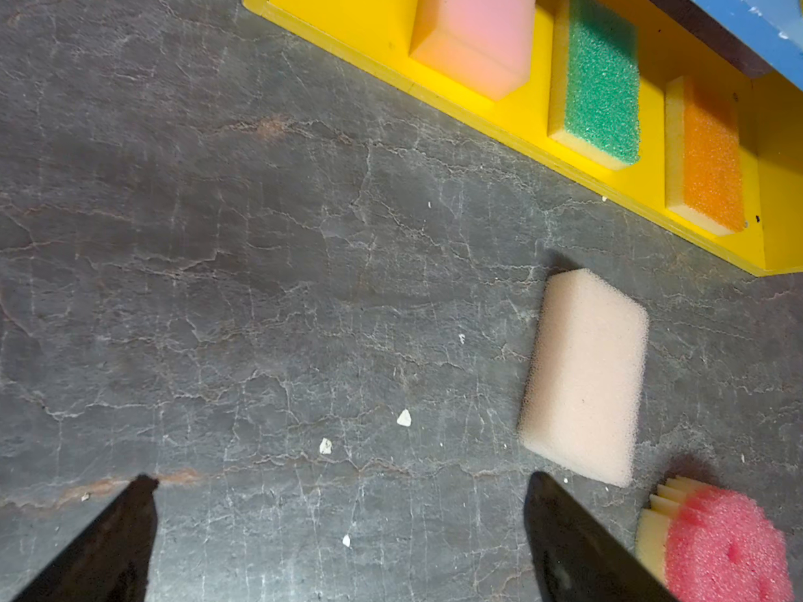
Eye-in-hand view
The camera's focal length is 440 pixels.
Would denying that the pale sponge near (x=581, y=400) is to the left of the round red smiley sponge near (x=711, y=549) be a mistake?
yes
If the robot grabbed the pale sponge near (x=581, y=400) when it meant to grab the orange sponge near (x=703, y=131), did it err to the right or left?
left
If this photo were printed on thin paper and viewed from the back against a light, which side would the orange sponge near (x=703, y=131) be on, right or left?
left
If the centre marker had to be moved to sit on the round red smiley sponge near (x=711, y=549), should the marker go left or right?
right
